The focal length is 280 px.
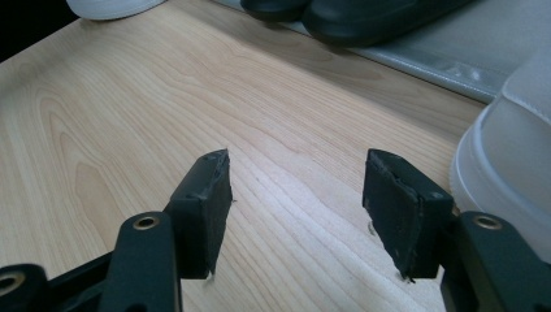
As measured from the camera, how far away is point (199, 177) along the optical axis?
0.265 feet

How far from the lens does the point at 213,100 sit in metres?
0.256

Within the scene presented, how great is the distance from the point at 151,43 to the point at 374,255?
344 millimetres

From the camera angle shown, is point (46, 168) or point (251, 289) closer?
point (251, 289)

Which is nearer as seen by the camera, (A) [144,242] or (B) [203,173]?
(A) [144,242]

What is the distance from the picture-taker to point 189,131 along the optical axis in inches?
9.41

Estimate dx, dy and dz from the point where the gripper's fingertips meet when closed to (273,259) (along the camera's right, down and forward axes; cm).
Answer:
(-1.0, 5.3, 5.0)

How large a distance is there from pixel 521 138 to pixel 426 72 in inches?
4.72

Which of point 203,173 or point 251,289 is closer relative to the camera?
point 203,173

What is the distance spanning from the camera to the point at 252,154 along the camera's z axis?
0.690ft

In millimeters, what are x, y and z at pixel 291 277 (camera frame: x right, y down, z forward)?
(9, 67, 154)

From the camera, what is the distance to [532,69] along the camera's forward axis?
104 millimetres

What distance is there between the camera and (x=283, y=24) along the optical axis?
0.293 m

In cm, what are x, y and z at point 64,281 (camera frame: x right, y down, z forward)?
(-4.7, 2.8, 6.2)

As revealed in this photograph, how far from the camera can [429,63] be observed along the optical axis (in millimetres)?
215

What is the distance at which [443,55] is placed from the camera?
0.717 ft

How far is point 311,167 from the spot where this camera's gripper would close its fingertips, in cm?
8.2

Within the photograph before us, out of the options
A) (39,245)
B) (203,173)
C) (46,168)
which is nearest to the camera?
(203,173)

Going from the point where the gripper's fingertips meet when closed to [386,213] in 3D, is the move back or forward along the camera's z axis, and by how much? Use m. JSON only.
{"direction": "back", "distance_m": 0.026}

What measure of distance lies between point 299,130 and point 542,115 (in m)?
0.138

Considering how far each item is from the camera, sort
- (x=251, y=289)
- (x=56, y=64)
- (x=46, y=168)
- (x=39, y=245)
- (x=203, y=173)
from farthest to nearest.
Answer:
(x=56, y=64) → (x=46, y=168) → (x=39, y=245) → (x=251, y=289) → (x=203, y=173)

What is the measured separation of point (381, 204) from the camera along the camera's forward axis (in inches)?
3.53

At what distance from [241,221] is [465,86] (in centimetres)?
17.9

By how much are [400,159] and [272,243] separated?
10.1cm

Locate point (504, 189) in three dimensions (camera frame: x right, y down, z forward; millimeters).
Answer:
(96, 14, 117)

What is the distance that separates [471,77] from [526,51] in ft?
0.156

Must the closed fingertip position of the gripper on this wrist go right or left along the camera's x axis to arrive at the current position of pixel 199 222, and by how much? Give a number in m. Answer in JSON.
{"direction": "left", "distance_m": 0.028}
